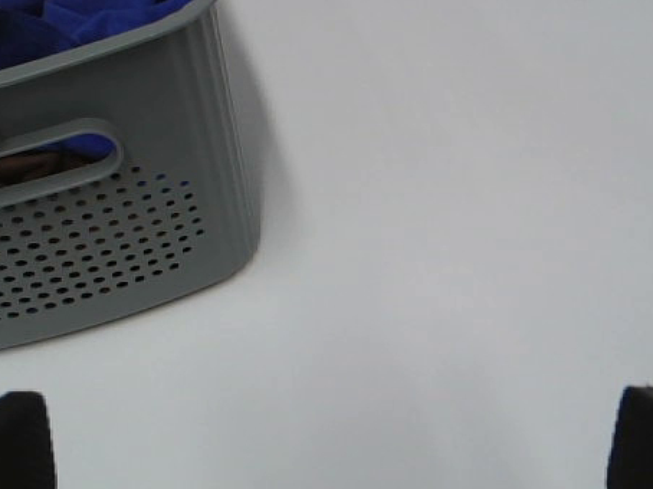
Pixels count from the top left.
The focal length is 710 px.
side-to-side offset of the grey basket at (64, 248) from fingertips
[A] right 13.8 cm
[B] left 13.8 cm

B

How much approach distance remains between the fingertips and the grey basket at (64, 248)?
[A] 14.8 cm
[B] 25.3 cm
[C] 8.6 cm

B

